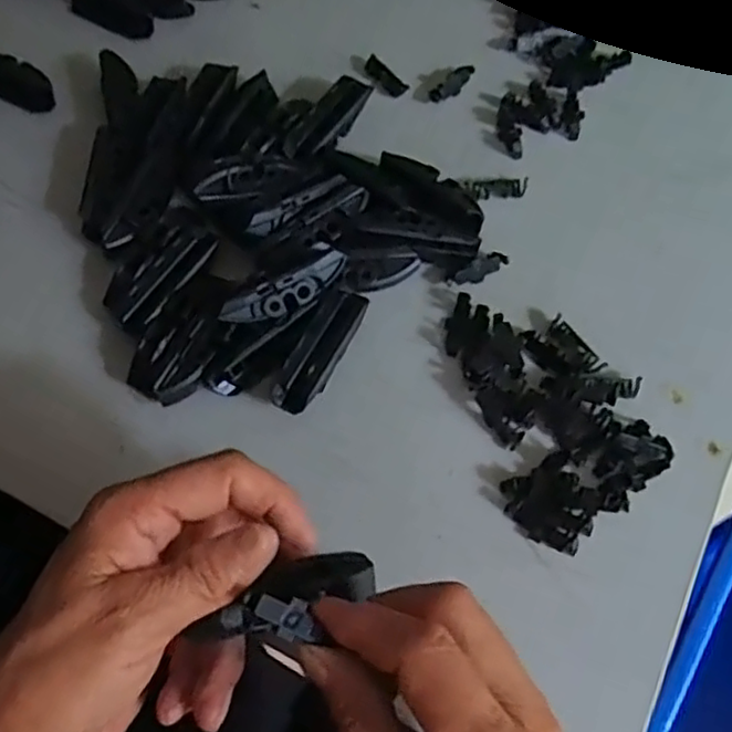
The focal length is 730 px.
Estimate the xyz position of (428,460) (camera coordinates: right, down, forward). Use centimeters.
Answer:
(3.0, 4.6, 35.4)

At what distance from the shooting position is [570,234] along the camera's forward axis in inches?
15.87

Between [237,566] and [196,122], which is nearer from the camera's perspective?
[237,566]

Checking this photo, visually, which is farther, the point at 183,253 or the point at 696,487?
the point at 183,253

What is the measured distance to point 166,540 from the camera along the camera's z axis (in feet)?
0.83

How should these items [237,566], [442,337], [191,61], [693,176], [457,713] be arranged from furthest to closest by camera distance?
[191,61]
[693,176]
[442,337]
[237,566]
[457,713]

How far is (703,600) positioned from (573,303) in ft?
1.03

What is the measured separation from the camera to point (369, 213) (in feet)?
1.28

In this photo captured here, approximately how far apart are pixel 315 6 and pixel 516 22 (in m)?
0.14

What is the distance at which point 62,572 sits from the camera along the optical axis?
0.23 m

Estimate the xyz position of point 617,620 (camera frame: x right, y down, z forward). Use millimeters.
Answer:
(112, 114, 327)

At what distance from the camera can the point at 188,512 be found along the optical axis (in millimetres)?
253

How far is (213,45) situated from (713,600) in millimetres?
538

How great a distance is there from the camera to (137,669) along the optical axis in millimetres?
230

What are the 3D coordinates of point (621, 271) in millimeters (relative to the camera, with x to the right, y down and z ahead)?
(137, -50, 390)

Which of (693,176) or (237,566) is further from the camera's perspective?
(693,176)

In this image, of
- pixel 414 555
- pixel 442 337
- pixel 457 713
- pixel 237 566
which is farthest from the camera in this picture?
pixel 442 337

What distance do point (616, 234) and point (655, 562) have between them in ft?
0.57

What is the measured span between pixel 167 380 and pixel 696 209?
0.30 meters

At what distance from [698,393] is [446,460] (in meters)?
0.13

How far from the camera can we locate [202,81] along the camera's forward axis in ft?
1.44

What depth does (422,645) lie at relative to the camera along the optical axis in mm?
223

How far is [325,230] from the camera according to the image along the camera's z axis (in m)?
0.39
